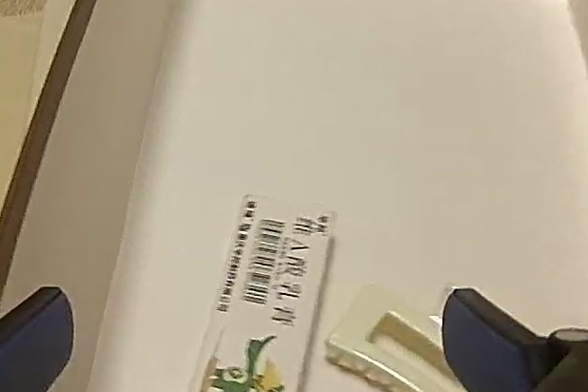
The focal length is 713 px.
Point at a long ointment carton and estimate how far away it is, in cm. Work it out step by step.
Pixel: (269, 334)
Edge pixels: (210, 339), (306, 365)
Size in pixels = √((306 − 210)² + (365 − 339)²) = 99 px
Real size ≈ 3.6 cm
Depth = focal length × real size / size in pixels = 713 × 3.6 / 99 = 25.9 cm
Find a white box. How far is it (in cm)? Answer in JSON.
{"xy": [373, 96], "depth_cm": 35.4}
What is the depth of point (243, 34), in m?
0.38
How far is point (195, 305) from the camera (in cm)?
28.6
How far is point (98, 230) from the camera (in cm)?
26.4
